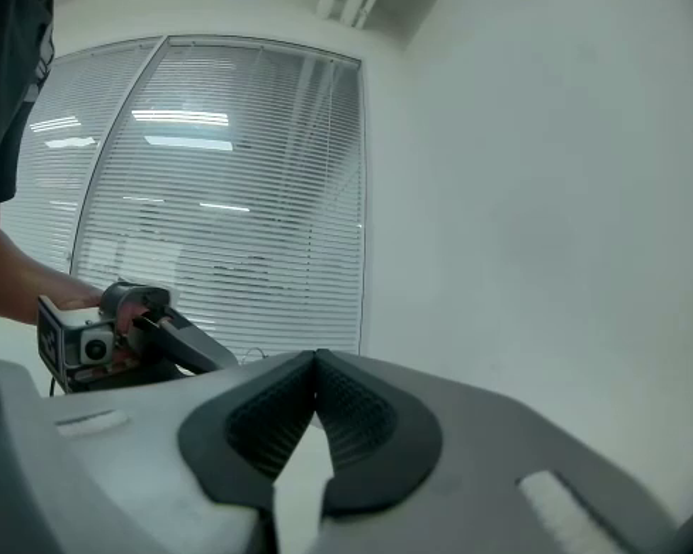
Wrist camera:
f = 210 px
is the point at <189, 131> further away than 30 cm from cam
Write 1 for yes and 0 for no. 1
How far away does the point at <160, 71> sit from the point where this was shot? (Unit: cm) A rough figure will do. It's 43 cm away.
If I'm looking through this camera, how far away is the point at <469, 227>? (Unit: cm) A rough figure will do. 63 cm from the camera.
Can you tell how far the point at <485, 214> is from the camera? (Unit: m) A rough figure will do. The depth is 0.58 m.
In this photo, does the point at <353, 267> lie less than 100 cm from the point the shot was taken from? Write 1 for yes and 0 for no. 1
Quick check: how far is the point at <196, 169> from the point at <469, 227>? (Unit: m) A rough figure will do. Close to 0.91 m.
